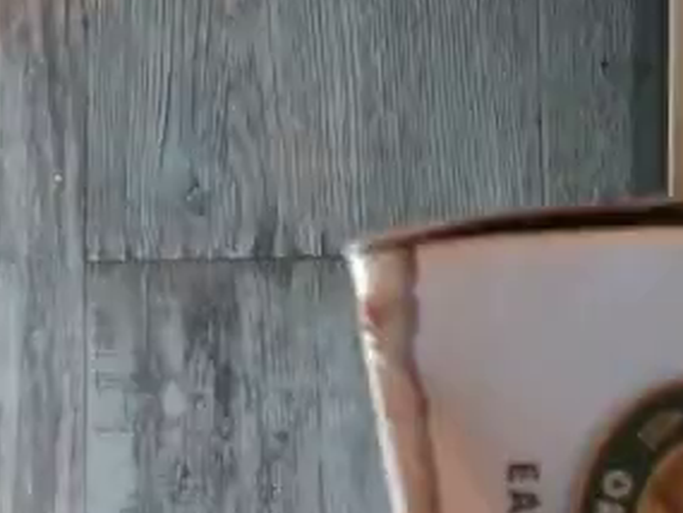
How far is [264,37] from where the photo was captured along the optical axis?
421 mm

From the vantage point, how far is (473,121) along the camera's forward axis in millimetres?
415

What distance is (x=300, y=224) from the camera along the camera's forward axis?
419 millimetres

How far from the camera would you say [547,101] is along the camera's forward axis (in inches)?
16.29

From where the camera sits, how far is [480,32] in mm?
416

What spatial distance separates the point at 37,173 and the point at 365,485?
0.431ft

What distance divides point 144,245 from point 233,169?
3.4 centimetres

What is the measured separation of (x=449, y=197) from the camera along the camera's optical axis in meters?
0.415

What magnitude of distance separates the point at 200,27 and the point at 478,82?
8.3 centimetres

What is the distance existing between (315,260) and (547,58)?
0.293 ft

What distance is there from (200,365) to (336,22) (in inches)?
4.21

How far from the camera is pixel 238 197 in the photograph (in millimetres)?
420

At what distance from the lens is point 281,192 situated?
419mm

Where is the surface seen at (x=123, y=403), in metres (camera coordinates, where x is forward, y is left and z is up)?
(0.422, 0.063, -0.042)

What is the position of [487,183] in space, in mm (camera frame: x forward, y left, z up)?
(415, -42, 21)

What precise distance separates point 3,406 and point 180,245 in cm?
6.9

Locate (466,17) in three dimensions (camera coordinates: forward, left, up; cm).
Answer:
(41.6, -3.6, 6.9)

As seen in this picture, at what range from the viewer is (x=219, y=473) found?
0.419 metres
